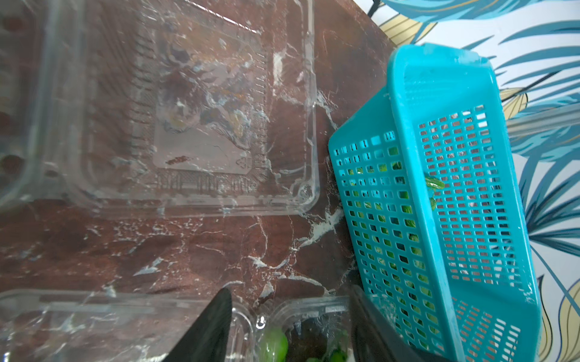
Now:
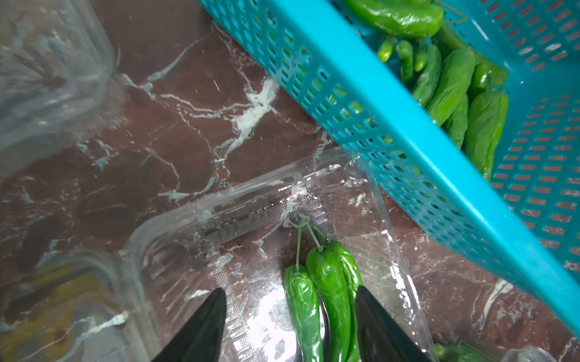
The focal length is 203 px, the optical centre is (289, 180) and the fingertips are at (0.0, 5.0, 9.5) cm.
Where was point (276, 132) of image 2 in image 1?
[330, 246]
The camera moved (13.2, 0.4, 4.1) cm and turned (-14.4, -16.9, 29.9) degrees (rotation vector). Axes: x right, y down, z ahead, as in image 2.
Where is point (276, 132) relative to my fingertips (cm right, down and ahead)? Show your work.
Same point in image 1: (330, 246)
Lens distortion: small
Corrected for the turn = (330, 246) rotated by (14.4, 16.9, -29.9) degrees = (411, 152)
Disparity in x = 411 - 276 = 135 px
Pixels from centre = 411 - 289 = 122 px
Depth = (focal length * move right - pixels from centre * move ahead) / disparity = (203 * 13.2 - 122 * 4.1) / 135 = (2679.6 - 500.2) / 135 = 2179.4 / 135 = 16.1 cm
Right of the camera ≈ -1.0 cm
Down from the camera ≈ -3.5 cm
From the fingertips = (right, down, depth) - fingertips = (-1.0, -3.5, 16.1) - (0.0, 5.0, 9.5) = (-1.0, -8.5, 6.6) cm
Between the fingers? no
